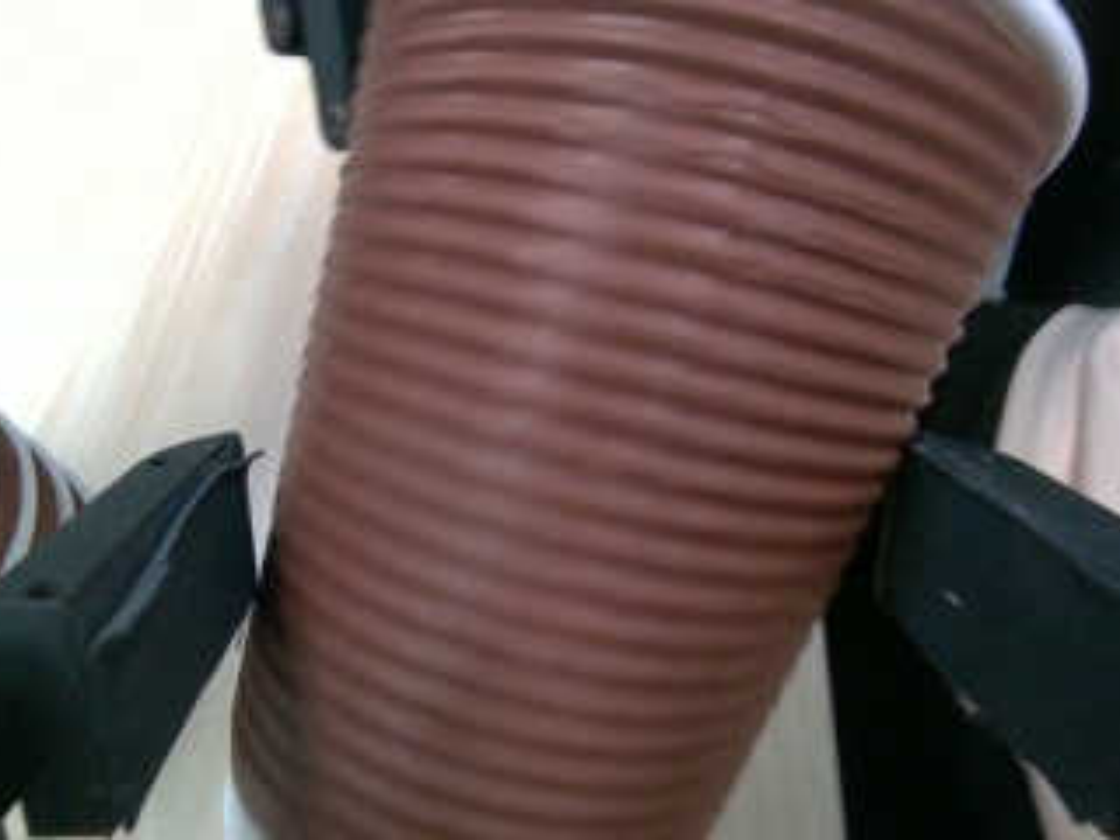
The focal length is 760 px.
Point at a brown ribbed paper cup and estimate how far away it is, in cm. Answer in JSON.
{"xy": [624, 435], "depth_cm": 6.5}
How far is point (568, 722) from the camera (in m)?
0.08
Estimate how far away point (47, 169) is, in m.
0.31
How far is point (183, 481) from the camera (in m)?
0.08
